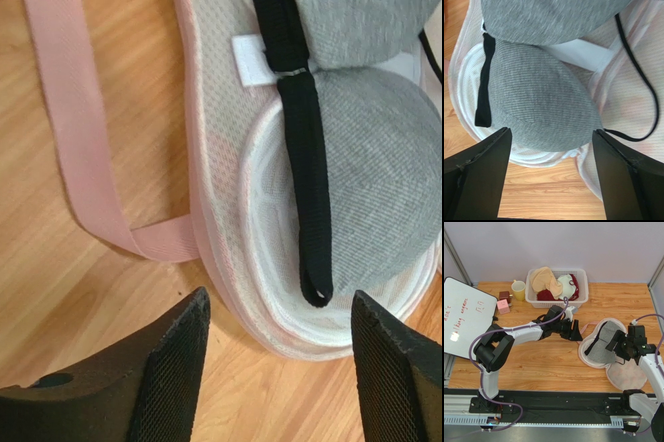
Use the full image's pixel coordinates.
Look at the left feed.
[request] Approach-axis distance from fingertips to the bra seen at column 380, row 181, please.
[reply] about 8.2 centimetres
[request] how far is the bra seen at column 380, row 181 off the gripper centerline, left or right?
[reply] 4.9 centimetres right
